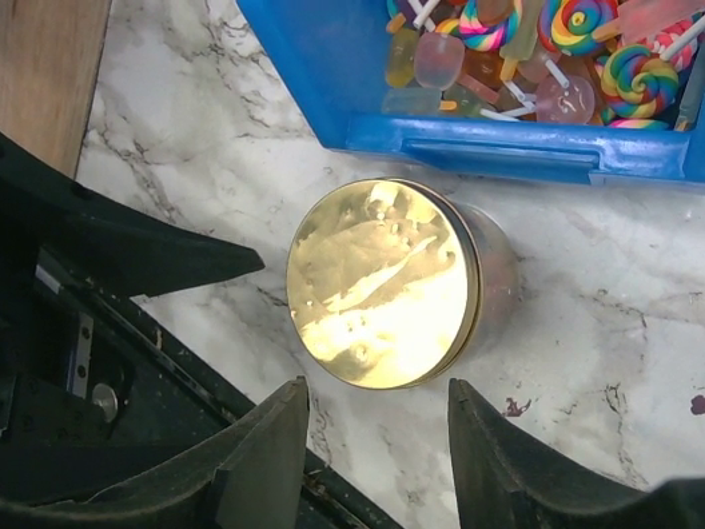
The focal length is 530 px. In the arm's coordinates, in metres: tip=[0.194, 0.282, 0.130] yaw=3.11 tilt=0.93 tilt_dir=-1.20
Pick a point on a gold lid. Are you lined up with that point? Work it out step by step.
Gold lid: at (382, 274)
Where the gripper would land if it went straight down: (454, 369)
Error right in the picture ≈ -0.024 m
Error up in the picture ≈ 0.037 m
Picture right, in the arm's axes = (cos(yaw), sin(yaw)) = (cos(3.11), sin(3.11)) = (-1.000, 0.032)
Picture up, in the arm's axes = (-sin(yaw), cos(yaw)) = (-0.032, -1.000)
Move = error right * picture right + error up * picture up = -0.024 * (-1.000, 0.032) + 0.037 * (-0.032, -1.000) = (0.023, -0.038) m
Target = tip + move = (0.194, 0.282) + (0.023, -0.038) = (0.217, 0.244) m
Distance to move = sqrt(0.023^2 + (-0.038)^2) = 0.044 m
Lined up (within 0.02 m)? 0.044 >= 0.02, so no
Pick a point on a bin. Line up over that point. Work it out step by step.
Bin: at (326, 46)
Where the gripper would land if it went straight down: (454, 369)
Error right in the picture ≈ -0.038 m
Error up in the picture ≈ 0.122 m
Picture right, in the arm's axes = (cos(yaw), sin(yaw)) = (cos(3.11), sin(3.11)) = (-1.000, 0.032)
Picture up, in the arm's axes = (-sin(yaw), cos(yaw)) = (-0.032, -1.000)
Move = error right * picture right + error up * picture up = -0.038 * (-1.000, 0.032) + 0.122 * (-0.032, -1.000) = (0.034, -0.123) m
Target = tip + move = (0.194, 0.282) + (0.034, -0.123) = (0.228, 0.159) m
Distance to move = sqrt(0.034^2 + (-0.123)^2) = 0.128 m
Already lined up (within 0.02 m)? 0.128 >= 0.02, so no
